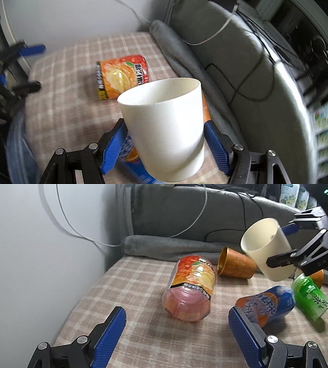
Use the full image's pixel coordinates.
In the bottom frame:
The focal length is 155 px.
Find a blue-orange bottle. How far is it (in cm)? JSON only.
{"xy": [267, 303], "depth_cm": 21.0}
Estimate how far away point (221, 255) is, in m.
0.382
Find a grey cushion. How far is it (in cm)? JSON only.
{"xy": [193, 213], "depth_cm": 38.8}
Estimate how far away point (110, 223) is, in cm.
40.9
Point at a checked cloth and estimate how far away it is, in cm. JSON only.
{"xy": [155, 362], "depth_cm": 18.0}
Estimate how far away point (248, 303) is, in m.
0.214
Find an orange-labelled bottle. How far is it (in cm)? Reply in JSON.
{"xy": [190, 288], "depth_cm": 21.1}
